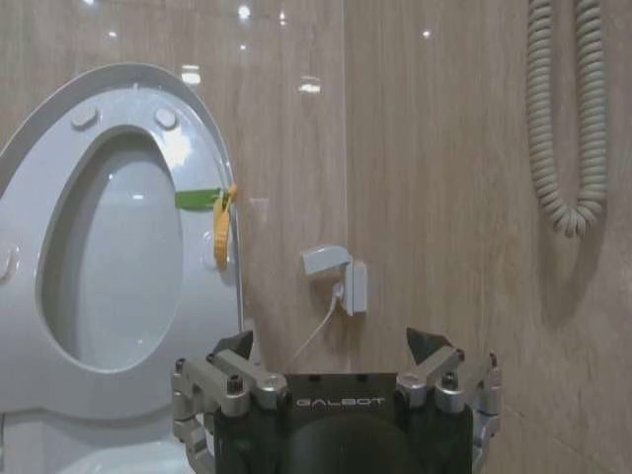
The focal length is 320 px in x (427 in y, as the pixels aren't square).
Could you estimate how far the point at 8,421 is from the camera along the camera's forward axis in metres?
0.416

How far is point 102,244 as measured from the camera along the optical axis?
1.751ft

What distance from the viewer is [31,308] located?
437 millimetres

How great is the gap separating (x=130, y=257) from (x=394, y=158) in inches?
18.67

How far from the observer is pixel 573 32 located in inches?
9.08

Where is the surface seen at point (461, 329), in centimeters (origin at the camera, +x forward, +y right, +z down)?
(37.2, 16.5, 7.7)

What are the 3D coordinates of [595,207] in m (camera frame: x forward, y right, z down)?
(0.223, 0.194, -0.018)

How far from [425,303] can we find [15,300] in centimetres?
56.5

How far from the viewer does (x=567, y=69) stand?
24.0 cm

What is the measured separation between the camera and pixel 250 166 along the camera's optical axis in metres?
0.865

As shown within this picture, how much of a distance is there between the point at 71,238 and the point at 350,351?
648mm

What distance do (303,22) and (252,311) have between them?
621 millimetres

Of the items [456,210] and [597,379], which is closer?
[597,379]

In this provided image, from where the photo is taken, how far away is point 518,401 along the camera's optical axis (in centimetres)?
28.7

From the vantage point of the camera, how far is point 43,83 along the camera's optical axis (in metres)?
0.729

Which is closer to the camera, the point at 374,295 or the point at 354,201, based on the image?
the point at 374,295

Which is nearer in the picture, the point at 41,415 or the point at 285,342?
the point at 41,415
